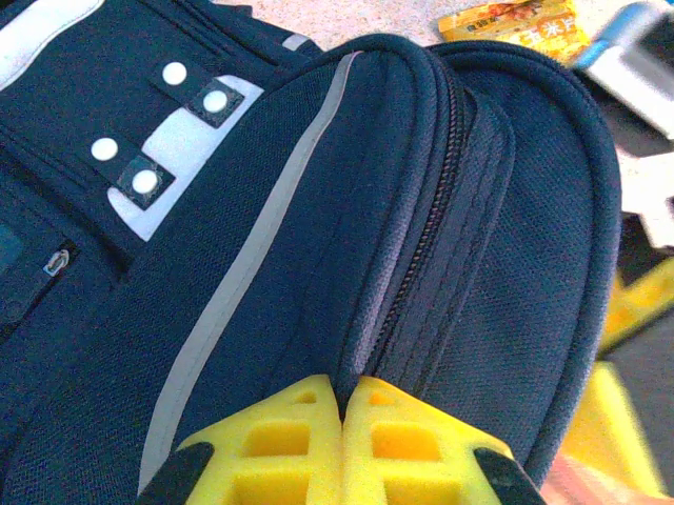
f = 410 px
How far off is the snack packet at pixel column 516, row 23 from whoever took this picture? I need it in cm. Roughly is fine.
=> 38
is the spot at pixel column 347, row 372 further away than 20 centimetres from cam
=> No
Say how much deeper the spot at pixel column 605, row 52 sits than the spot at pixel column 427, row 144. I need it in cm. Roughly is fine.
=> 3
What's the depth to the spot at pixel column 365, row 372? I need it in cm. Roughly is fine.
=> 9
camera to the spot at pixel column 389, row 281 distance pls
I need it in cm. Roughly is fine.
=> 9
